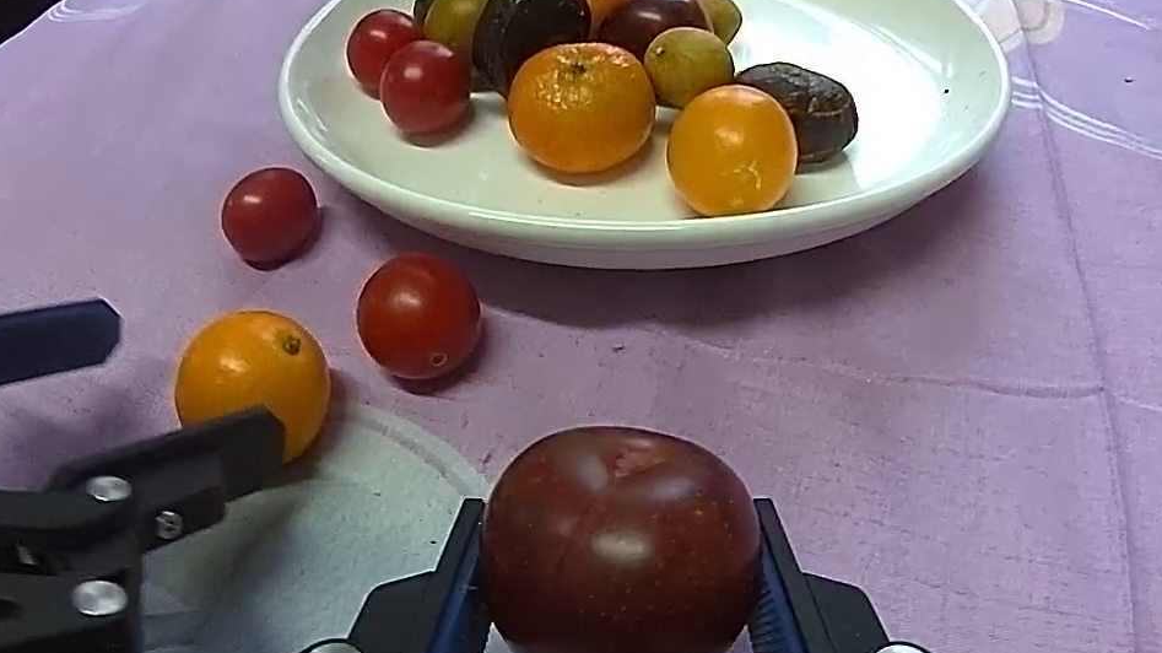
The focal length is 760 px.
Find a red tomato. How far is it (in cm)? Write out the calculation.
Position in the image: (415, 309)
Opposite edges: (376, 360), (462, 274)
Size in pixels = √((462 - 376)² + (360 - 274)²) = 122 px
Actual size ≈ 2.8 cm
Distance from the camera = focal length × actual size / size in pixels = 760 × 2.8 / 122 = 17.4 cm
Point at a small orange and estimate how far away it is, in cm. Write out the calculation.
Position in the image: (585, 100)
Opposite edges: (507, 108), (654, 108)
Size in pixels = 654 - 507 = 147 px
Actual size ≈ 4.3 cm
Distance from the camera = focal length × actual size / size in pixels = 760 × 4.3 / 147 = 22.2 cm
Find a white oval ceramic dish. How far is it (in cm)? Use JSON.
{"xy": [831, 5], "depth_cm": 29.5}
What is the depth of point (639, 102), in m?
0.211
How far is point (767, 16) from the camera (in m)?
0.295
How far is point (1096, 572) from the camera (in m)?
0.137
